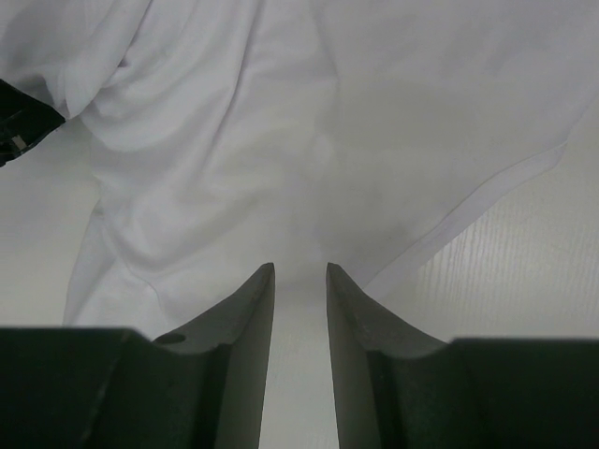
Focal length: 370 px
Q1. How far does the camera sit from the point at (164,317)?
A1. The depth is 0.306 m.

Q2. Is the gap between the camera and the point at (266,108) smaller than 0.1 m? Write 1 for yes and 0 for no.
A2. 0

